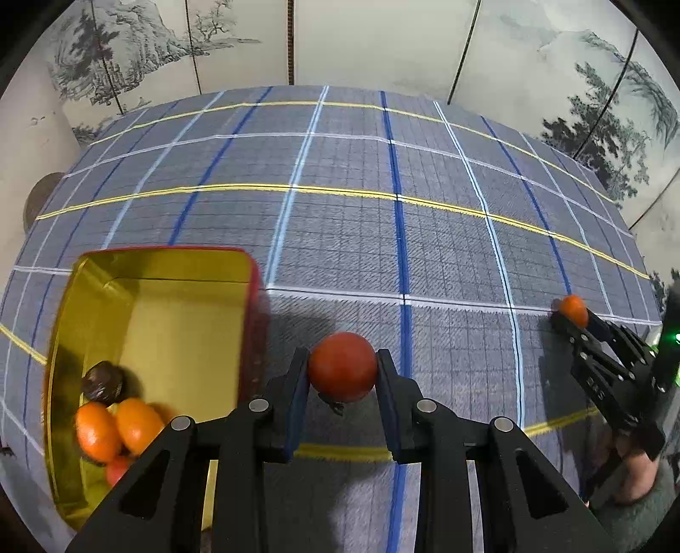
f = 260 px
Range to the checked tablecloth near (340, 238)? In centimeters, please. 21.5 centimetres
Does the open tin near (254, 297) fall at a range of less than 30 centimetres from the camera? Return a boolean. True
How far does the red tomato near (342, 372) lie from the point of view of this shot? In centimeters, please. 9.9 centimetres
Which is farther from the spot the photo was taken from, the spot at (130, 324) or the spot at (425, 227)? The spot at (425, 227)
How far is the spot at (556, 263) beyond the spot at (460, 375) as seen from the camera? In centimeters, please. 5.9 centimetres
